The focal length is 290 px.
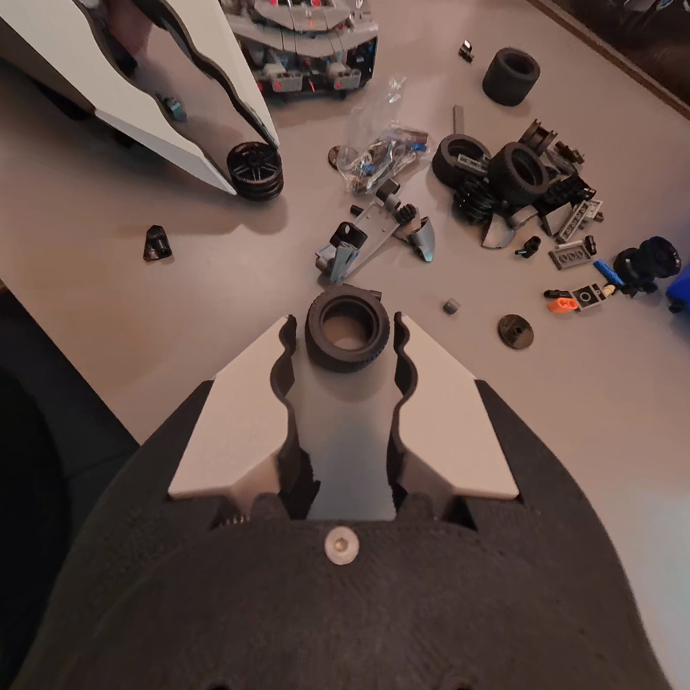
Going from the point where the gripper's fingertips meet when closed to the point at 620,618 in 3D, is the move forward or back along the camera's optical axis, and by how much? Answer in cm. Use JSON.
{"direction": "back", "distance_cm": 10.8}

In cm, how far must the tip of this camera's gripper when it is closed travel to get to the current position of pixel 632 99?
43.3

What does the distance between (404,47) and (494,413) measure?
13.91 inches

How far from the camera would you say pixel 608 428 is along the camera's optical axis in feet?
0.581

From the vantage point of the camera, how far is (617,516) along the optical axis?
160 mm

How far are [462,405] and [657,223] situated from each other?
316mm

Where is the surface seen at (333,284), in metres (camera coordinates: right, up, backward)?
(-0.007, 0.037, -0.176)

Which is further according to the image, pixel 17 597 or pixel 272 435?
pixel 17 597

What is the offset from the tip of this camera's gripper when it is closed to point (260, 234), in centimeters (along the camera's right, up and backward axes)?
(-5.3, 5.3, -2.6)

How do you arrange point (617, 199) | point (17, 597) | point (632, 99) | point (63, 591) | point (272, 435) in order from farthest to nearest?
point (632, 99) > point (617, 199) > point (17, 597) > point (272, 435) > point (63, 591)

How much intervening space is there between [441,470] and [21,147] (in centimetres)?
27.5

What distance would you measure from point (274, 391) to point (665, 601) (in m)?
0.229

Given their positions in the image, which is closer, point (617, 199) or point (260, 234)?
point (260, 234)

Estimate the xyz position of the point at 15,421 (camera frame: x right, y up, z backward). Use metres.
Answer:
(-0.246, -0.057, -0.217)

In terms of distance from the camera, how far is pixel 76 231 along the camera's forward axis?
159 millimetres

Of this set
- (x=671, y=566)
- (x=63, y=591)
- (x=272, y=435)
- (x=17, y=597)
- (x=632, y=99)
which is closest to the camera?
(x=63, y=591)

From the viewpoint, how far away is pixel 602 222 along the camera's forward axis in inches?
9.39

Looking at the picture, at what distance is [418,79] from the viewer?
0.849 feet

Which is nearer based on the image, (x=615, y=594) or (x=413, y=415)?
(x=615, y=594)

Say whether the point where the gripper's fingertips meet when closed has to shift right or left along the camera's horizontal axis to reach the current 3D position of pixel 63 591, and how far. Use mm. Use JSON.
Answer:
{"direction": "left", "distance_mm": 46}

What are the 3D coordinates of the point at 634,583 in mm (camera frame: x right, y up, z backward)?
(150, -123, -150)

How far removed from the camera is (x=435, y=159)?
0.219m

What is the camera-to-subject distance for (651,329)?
0.209 meters

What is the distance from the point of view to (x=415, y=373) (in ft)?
0.310

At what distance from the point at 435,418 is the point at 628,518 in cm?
17.4

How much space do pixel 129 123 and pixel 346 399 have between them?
0.169m

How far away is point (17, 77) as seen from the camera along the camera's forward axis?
0.603ft
